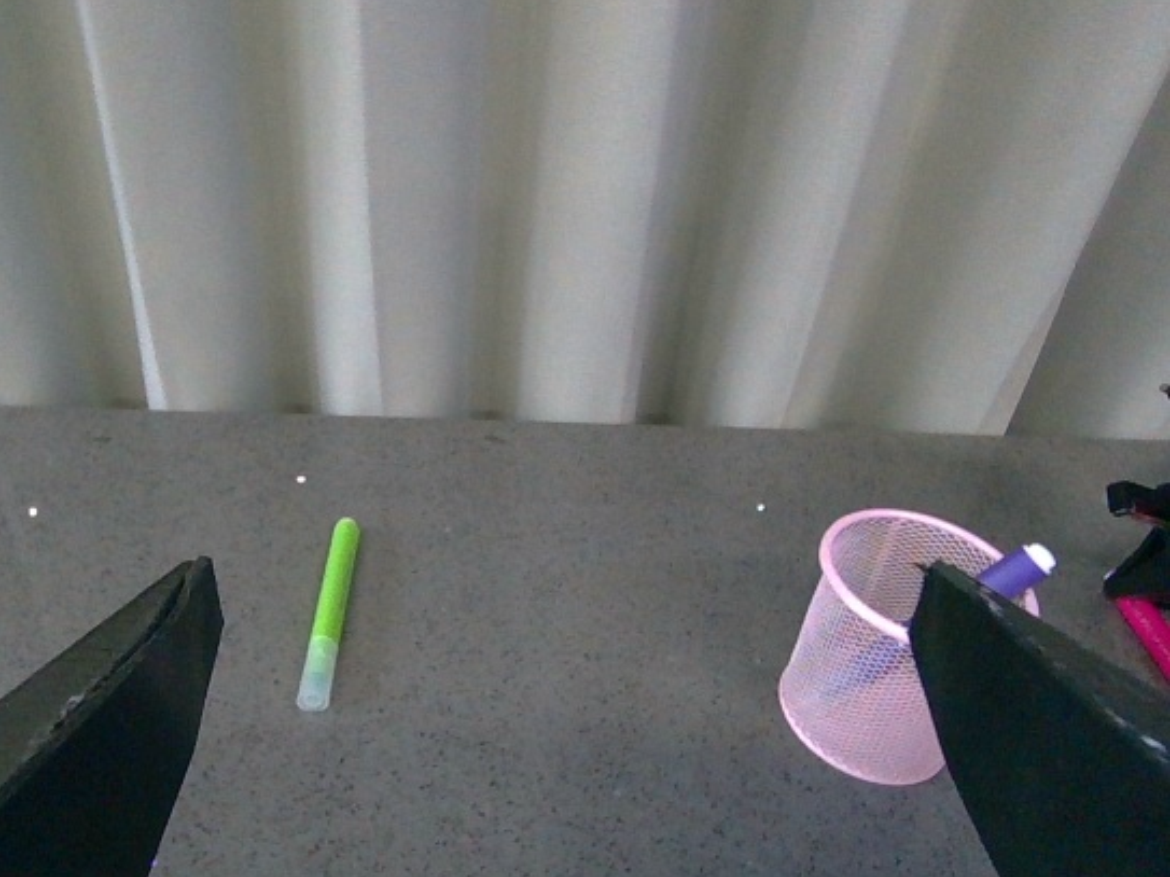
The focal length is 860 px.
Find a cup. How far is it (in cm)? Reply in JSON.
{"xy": [888, 645], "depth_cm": 35.6}
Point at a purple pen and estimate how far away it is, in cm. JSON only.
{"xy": [1018, 572], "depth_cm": 36.4}
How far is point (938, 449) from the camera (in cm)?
64.6
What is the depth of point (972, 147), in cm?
56.8
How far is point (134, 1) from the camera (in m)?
0.495
